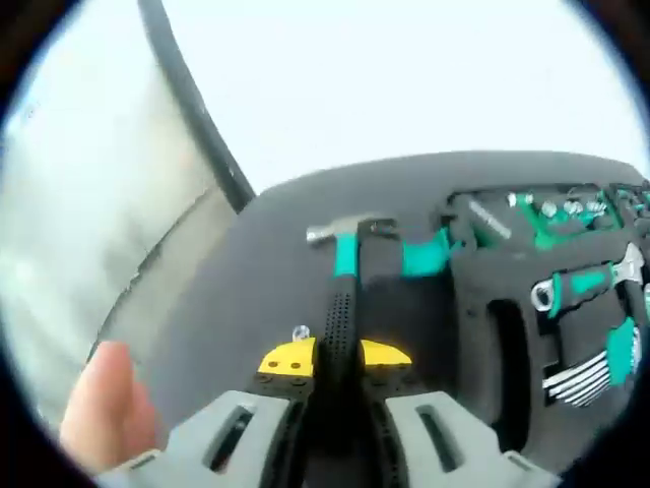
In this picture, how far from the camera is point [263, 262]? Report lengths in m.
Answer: 0.276
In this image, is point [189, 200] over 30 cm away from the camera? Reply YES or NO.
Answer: YES.
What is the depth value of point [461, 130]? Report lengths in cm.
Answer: 29.9
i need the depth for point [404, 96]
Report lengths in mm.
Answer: 293
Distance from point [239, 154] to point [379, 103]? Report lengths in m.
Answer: 0.344
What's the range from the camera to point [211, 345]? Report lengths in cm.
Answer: 19.9
